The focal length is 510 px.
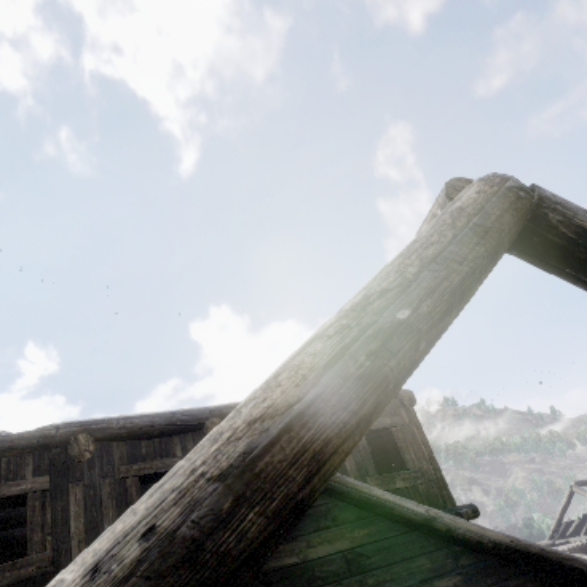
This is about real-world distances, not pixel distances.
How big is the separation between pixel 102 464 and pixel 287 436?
25.4ft

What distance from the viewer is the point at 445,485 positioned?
10.3 metres

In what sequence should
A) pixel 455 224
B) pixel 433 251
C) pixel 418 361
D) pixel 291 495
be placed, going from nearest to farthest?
1. pixel 291 495
2. pixel 418 361
3. pixel 433 251
4. pixel 455 224

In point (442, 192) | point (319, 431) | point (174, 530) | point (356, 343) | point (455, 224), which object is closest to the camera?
point (174, 530)

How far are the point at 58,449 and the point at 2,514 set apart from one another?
4.51 metres

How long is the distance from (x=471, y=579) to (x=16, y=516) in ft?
31.7

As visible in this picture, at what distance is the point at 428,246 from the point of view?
254cm

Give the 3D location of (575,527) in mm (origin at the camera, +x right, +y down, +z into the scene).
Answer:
(18819, 15692, 33288)

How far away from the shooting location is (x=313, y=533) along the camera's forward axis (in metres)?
6.28

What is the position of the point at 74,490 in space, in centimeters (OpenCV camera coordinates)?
(-348, 314, 794)

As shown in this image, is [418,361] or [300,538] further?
[300,538]

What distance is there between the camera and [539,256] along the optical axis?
3.25 m

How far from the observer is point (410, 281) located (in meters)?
2.30

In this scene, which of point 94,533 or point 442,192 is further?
point 94,533

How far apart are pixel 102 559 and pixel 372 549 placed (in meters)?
5.85

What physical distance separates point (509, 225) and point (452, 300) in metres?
0.78

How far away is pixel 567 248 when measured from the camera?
3.17 metres

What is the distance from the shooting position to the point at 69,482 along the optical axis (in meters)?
7.99

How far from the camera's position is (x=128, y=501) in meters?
8.09

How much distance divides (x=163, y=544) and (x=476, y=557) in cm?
670

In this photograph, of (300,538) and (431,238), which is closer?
(431,238)

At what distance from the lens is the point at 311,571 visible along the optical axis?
5.97 m

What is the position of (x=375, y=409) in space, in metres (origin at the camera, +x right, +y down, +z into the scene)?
(0.32, 0.45, 1.95)
